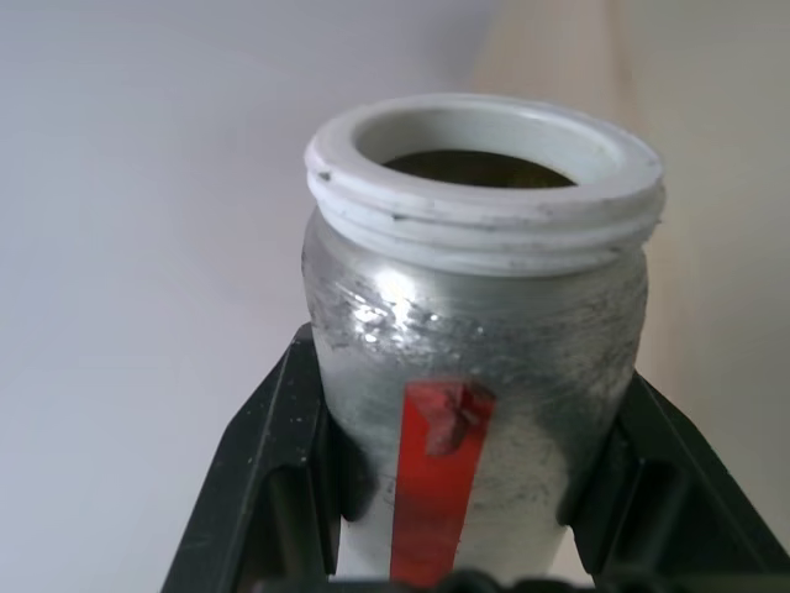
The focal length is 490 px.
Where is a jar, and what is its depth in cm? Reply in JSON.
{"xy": [475, 277], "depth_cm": 5.2}
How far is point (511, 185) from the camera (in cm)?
6.8
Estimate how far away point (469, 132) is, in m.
0.066
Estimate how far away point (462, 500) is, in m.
0.062
